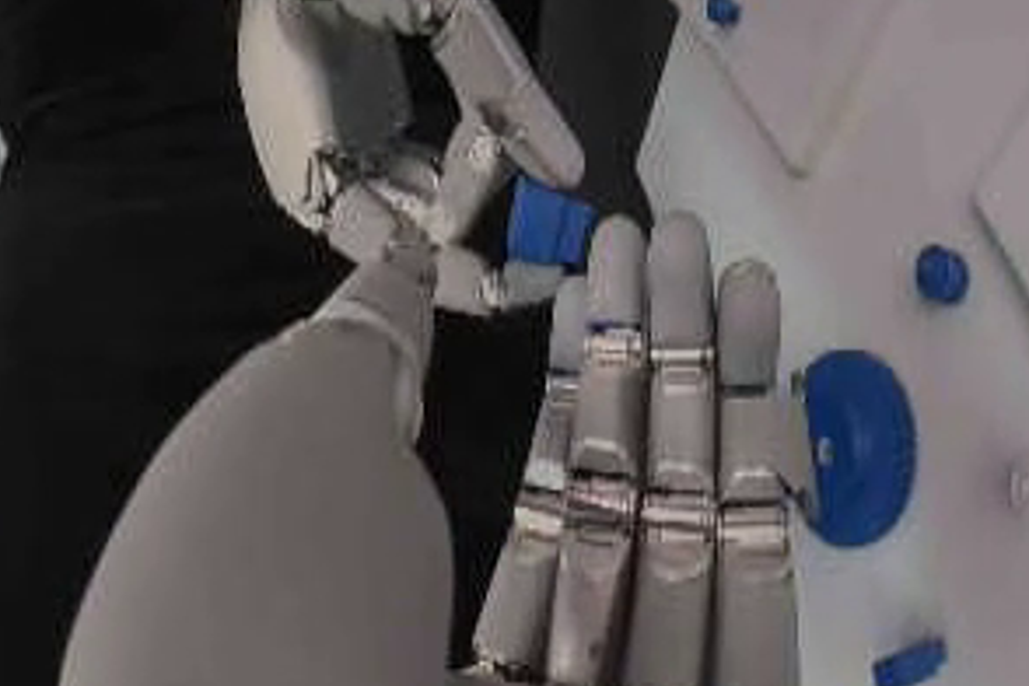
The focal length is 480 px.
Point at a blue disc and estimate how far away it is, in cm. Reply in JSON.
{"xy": [862, 421], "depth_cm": 12.6}
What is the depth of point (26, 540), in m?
0.627
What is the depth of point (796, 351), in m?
0.175
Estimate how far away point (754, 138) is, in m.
0.187
